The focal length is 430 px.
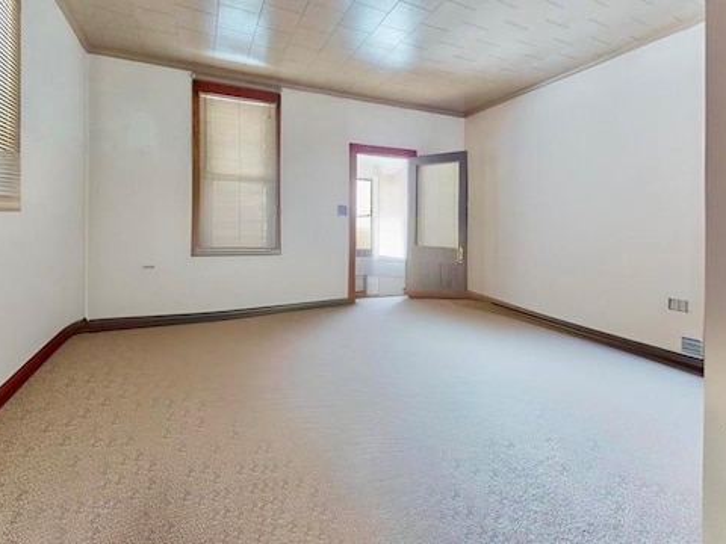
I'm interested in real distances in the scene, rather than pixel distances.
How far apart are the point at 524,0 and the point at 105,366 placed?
3972 mm

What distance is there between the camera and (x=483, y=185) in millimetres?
5772

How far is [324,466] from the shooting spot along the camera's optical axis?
1774mm

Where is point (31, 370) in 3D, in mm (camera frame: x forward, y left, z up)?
(2687, 2095, -624)

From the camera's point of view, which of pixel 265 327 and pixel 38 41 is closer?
pixel 38 41

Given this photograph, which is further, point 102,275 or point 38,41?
point 102,275

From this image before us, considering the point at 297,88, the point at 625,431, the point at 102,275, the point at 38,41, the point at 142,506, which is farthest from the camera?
the point at 297,88

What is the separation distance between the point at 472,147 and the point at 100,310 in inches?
194

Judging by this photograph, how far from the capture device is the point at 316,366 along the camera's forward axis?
309 cm

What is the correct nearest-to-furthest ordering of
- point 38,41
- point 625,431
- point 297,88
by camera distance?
point 625,431 → point 38,41 → point 297,88

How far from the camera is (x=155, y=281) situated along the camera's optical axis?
4.34m

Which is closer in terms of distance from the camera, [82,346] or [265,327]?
[82,346]

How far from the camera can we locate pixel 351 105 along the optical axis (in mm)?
5443

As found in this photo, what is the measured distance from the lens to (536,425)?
2186 mm

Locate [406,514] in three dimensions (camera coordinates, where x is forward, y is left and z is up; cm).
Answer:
(149, -15, -83)

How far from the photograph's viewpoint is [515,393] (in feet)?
8.57

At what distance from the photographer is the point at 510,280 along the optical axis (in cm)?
531

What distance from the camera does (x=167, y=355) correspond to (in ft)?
10.7

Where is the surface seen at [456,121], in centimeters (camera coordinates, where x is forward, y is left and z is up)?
(613, -131, 213)

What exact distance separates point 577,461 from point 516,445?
0.25 meters

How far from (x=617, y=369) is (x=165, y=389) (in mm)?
3071

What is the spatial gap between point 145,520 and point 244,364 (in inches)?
66.2

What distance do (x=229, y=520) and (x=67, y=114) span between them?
3494 mm
